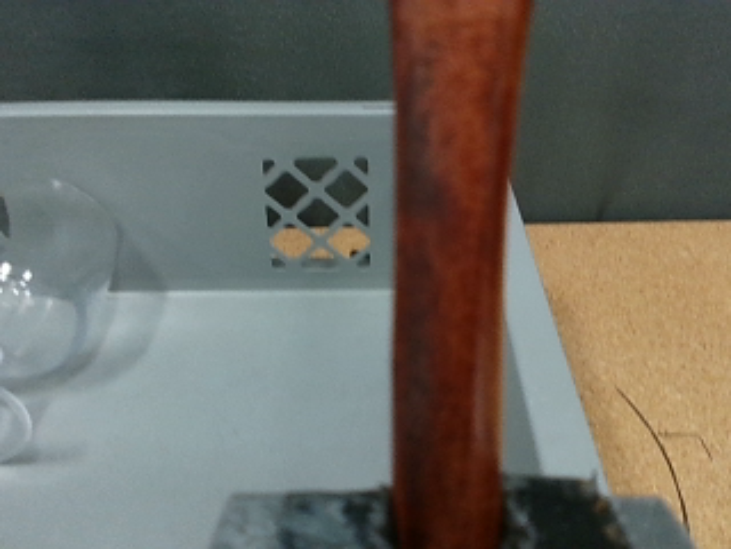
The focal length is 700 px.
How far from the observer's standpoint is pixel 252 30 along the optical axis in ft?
1.618

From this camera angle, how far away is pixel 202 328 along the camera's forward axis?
1.319ft

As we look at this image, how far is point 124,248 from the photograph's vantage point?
0.414 meters

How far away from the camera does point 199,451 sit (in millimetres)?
328

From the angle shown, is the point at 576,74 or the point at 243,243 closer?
the point at 243,243

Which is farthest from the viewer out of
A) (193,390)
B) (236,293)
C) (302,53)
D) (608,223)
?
(608,223)

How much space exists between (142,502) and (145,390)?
0.233 feet

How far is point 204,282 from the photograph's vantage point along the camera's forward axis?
0.427 m

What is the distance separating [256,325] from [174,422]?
0.079 meters

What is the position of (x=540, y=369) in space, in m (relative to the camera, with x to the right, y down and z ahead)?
(0.049, 0.029, 0.210)

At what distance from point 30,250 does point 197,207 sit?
8.9cm

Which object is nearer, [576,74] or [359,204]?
[359,204]

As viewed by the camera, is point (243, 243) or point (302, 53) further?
point (302, 53)

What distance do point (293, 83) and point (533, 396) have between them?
37.6cm

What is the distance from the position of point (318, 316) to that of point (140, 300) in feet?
0.361

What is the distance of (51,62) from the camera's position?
0.517 meters

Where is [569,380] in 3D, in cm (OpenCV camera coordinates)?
(5.7, 3.2, 20.6)

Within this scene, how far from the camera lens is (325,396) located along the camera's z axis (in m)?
0.357

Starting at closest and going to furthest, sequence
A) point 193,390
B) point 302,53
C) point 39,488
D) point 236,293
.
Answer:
point 39,488, point 193,390, point 236,293, point 302,53

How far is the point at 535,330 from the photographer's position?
22.5cm

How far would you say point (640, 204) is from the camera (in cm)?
57.5

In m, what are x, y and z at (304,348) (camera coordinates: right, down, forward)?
(-0.040, 0.042, 0.387)

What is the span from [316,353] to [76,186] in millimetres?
164
